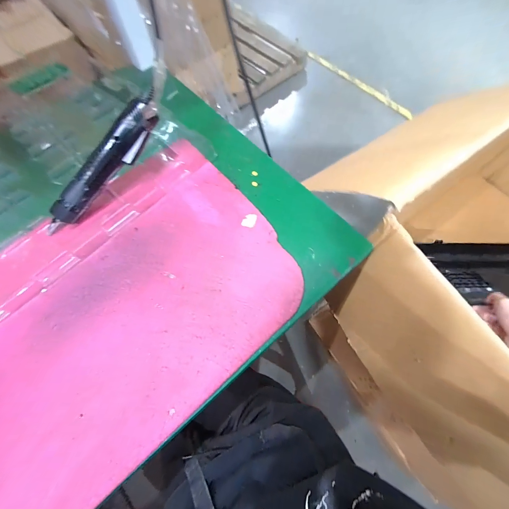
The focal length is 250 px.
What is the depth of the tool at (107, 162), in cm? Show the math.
Edges: (152, 99), (50, 235)
Actual size across the line of sight ≈ 23.2 cm
Size in pixels = √((152 - 50)² + (235 - 99)²) = 170 px
Depth = focal length × actual size / size in pixels = 250 × 23.2 / 170 = 34.1 cm
